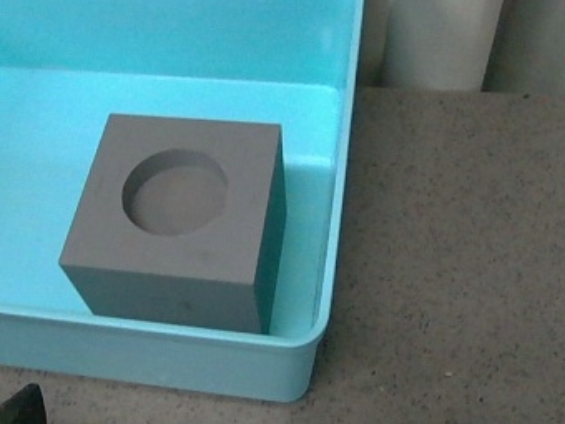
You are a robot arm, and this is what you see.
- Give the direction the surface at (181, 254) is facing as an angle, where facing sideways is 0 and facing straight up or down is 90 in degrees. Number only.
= 89
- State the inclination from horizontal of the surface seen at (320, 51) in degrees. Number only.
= 89
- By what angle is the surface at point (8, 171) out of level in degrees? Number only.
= 1
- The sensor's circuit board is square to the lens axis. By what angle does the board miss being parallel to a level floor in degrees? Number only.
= 35
